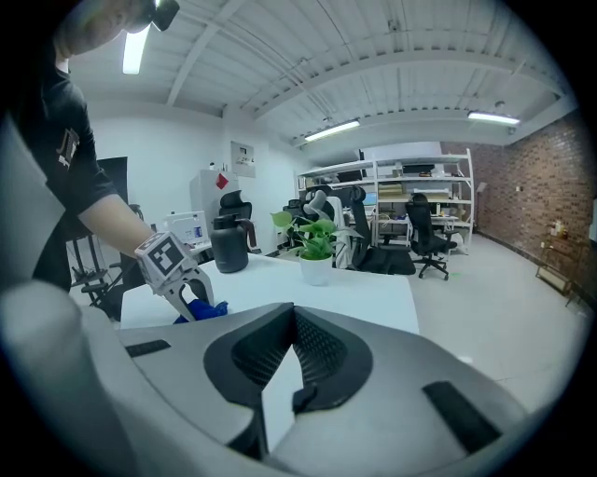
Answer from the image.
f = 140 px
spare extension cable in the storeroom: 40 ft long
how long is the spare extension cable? The spare extension cable is 40 ft long.
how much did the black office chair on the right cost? Can't tell from a photo.
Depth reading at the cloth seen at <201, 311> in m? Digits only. 0.24
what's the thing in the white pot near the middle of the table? It's a green leafy plant.
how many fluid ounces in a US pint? 16 fl oz.
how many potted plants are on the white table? Just one.
